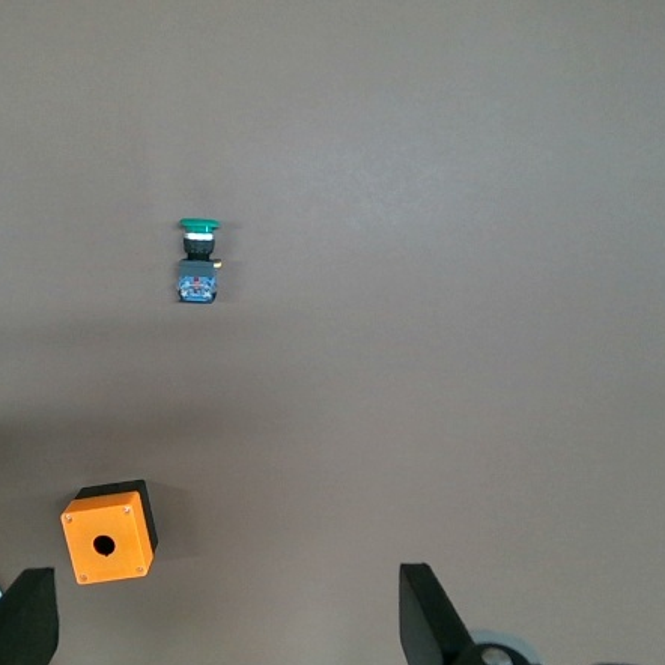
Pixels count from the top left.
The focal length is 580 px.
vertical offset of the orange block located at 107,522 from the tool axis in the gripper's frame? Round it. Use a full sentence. The up/down offset of the orange block located at 107,522 from the tool axis, in gripper coordinates, is 14cm down.
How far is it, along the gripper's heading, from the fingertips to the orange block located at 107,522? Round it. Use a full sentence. Projected onto the approach axis, the distance from the fingertips to the orange block located at 107,522 comes to 39cm.
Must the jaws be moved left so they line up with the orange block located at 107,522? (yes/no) yes
